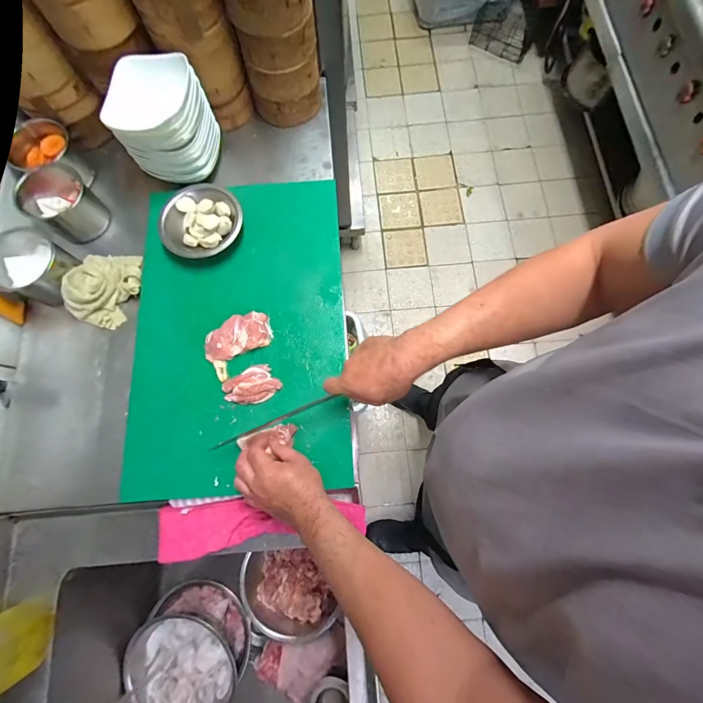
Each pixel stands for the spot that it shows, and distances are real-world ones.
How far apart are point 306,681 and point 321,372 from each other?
72.5cm

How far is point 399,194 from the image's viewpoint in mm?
1679

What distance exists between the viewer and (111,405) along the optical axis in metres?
0.593

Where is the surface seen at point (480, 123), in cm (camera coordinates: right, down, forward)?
(67.9, -120.2, 176.8)

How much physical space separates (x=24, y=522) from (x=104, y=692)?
372mm

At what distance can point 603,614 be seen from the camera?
6.78 inches

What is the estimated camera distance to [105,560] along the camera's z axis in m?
0.562

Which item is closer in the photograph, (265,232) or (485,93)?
(265,232)

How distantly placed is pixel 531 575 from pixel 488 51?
2599 millimetres

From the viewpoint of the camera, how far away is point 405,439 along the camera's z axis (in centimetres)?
140.0

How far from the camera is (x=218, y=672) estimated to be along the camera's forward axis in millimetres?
680

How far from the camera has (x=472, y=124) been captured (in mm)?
1768

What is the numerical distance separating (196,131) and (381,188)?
47.61 inches

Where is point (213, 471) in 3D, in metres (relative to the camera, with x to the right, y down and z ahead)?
(-0.225, 0.195, 0.548)

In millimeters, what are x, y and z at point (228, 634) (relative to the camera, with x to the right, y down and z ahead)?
(-267, 615, 731)

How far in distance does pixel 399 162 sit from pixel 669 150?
1.042 metres

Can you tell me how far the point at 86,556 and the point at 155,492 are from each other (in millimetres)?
169

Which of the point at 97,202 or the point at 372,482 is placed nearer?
the point at 97,202

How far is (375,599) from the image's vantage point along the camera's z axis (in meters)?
0.341

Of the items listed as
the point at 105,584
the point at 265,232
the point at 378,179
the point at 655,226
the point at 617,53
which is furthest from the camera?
the point at 378,179

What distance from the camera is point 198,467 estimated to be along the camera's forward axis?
21.58 inches

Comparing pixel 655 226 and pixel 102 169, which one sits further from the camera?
pixel 102 169

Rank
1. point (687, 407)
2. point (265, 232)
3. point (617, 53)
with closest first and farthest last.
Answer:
point (687, 407) → point (265, 232) → point (617, 53)
